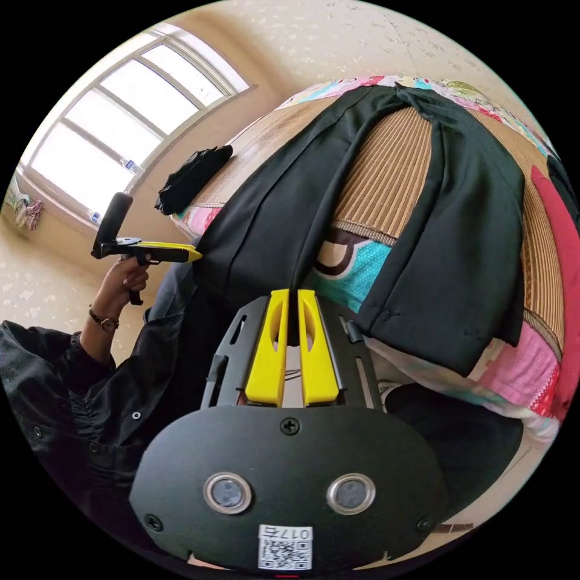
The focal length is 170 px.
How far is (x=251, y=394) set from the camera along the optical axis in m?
0.059

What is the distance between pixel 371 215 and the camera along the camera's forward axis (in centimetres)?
15.0

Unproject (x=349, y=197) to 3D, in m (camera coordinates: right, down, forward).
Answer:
(0.067, -0.114, 0.168)

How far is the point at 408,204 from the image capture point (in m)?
0.136

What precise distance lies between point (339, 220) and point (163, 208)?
2.055 feet

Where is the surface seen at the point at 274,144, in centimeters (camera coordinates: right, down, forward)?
(-4.6, -43.1, 36.4)

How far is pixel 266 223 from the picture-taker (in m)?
0.211

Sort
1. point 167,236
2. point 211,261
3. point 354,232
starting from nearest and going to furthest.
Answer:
point 354,232, point 211,261, point 167,236

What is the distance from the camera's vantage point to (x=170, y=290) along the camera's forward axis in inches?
12.39

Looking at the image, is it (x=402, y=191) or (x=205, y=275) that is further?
(x=205, y=275)

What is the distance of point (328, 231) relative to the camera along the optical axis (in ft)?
0.558

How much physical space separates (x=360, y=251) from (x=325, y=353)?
4.42 inches

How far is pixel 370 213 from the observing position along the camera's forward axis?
151 millimetres

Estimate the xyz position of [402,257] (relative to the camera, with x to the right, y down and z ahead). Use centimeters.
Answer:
(8.2, -2.9, 10.7)

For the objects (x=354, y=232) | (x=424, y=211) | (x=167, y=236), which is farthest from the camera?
(x=167, y=236)

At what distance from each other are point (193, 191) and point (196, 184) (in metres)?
0.028

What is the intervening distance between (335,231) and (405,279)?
9.0 cm

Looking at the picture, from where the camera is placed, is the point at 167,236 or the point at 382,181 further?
the point at 167,236

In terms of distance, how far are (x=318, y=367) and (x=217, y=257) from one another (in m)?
0.230

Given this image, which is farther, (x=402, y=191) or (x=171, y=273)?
(x=171, y=273)

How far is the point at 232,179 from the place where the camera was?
0.382 metres

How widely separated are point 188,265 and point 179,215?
345 mm

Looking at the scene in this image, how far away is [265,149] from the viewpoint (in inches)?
14.80
